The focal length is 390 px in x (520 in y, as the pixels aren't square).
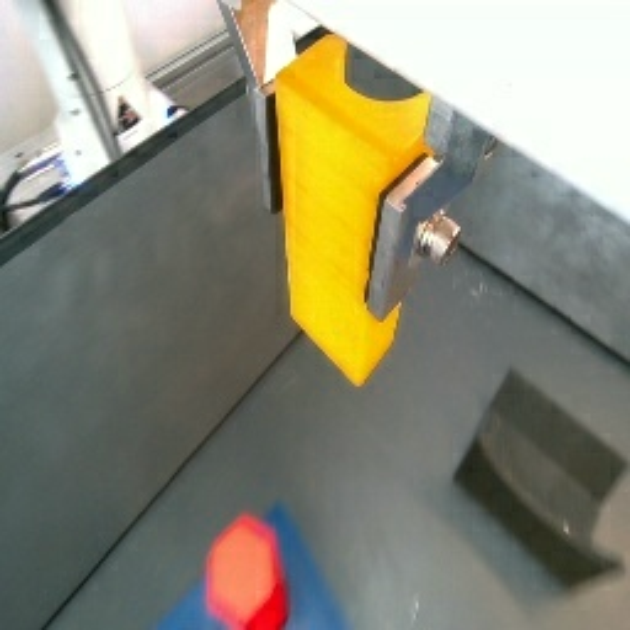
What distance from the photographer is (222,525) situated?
14.75 inches

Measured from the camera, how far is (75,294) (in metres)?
0.341

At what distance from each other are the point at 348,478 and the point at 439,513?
0.092 metres

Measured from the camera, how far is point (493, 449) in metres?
0.399

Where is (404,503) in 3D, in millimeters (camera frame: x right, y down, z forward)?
(97, 139, 382)

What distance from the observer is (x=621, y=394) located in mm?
433

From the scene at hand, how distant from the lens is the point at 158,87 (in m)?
0.793

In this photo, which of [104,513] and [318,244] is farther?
[104,513]

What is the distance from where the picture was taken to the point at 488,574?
351 mm

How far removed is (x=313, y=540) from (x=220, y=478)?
10.6cm

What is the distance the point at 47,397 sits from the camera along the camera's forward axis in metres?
0.331

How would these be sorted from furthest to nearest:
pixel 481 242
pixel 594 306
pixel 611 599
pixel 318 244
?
pixel 481 242 → pixel 594 306 → pixel 611 599 → pixel 318 244

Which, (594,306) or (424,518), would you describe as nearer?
(424,518)

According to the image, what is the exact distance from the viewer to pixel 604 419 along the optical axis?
420 millimetres

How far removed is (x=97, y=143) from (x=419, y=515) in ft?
1.664

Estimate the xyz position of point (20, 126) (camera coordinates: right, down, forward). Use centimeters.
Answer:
(-50.4, -25.2, 67.1)

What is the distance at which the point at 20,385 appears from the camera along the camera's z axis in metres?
0.320

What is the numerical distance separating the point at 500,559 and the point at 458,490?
2.22 inches

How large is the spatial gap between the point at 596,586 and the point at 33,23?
701 millimetres

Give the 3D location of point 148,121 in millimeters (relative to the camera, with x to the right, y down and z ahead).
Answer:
(-216, -200, 520)

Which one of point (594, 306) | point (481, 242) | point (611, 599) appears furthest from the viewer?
point (481, 242)

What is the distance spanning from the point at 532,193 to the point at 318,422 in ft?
1.152
